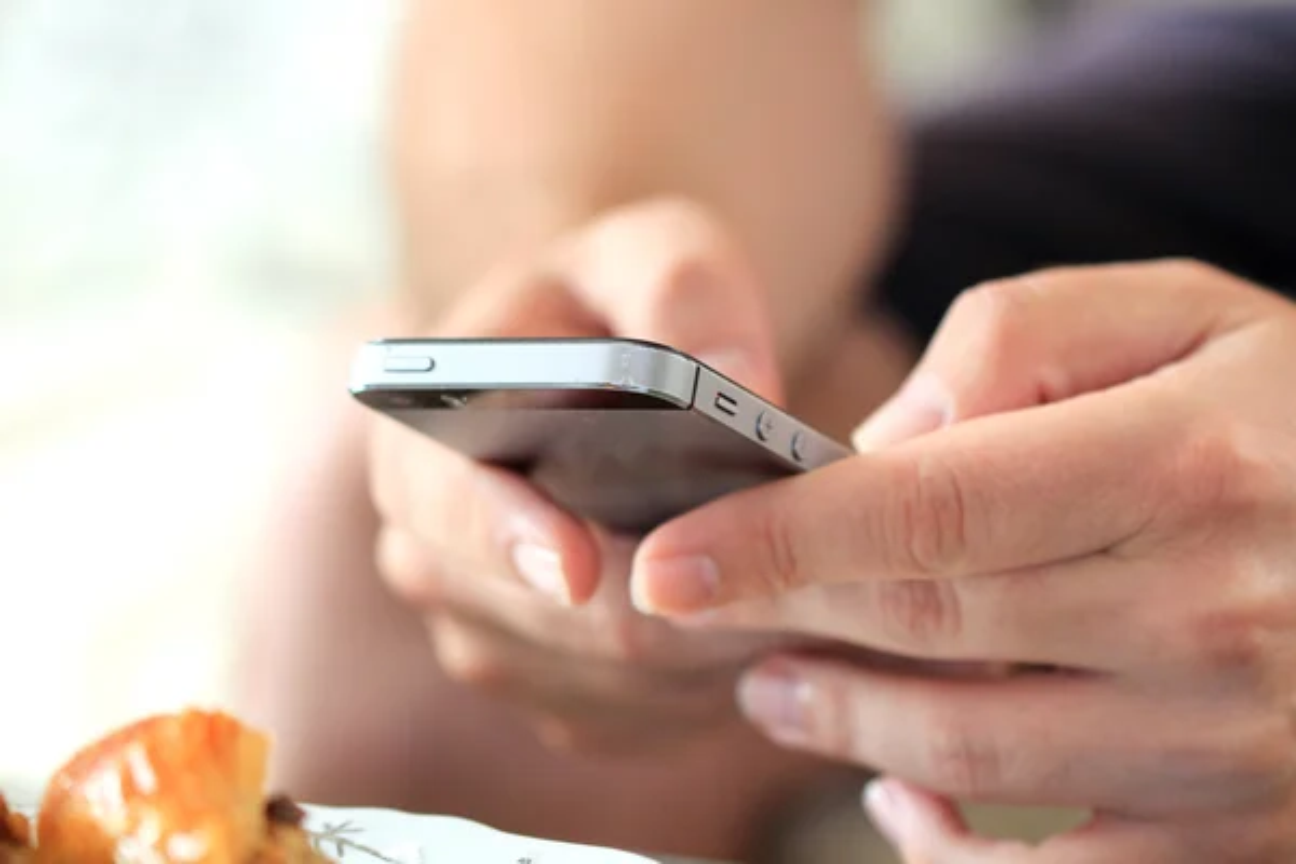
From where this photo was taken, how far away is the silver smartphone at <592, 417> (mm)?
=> 345
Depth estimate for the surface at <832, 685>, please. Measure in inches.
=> 16.9
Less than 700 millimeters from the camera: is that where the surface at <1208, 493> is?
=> yes
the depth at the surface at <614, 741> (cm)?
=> 49.7
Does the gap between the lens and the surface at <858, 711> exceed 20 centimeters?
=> yes
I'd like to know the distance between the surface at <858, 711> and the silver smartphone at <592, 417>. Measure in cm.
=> 11.1
